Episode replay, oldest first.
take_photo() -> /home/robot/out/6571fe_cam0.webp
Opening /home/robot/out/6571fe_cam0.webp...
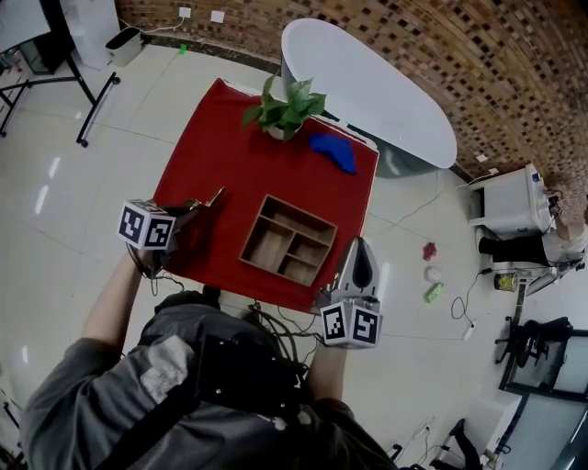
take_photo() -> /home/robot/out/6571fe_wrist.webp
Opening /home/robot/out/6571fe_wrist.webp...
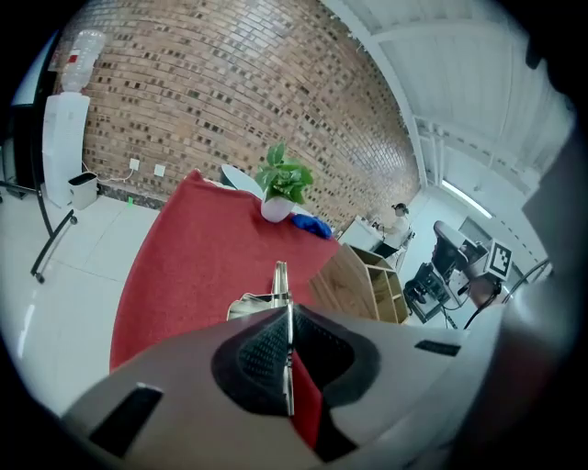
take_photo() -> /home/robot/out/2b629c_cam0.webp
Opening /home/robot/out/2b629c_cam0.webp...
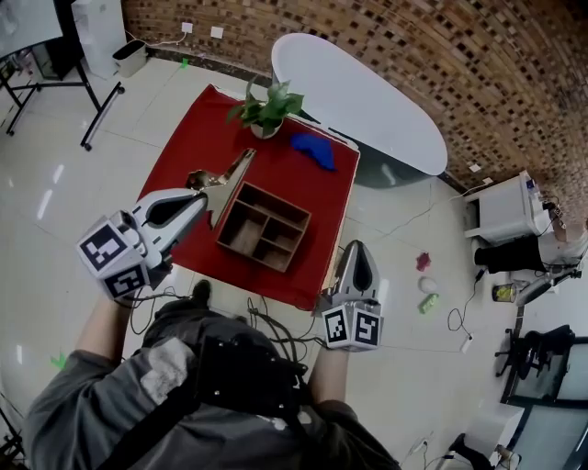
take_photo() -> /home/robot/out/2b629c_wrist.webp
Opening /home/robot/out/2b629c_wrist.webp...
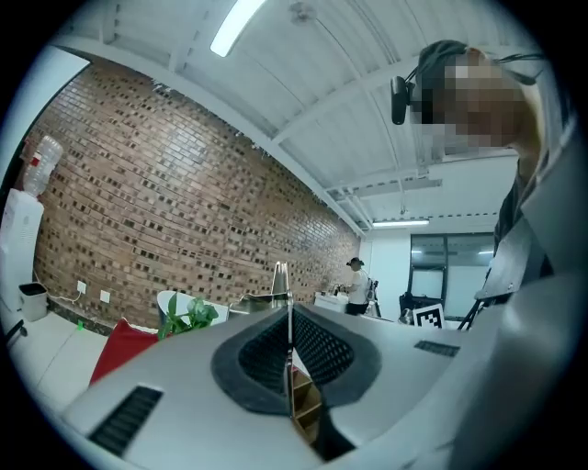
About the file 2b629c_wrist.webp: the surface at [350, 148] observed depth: 210.7 centimeters
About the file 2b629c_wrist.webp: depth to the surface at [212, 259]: 141.2 centimeters
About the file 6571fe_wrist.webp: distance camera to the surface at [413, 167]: 258.3 centimeters
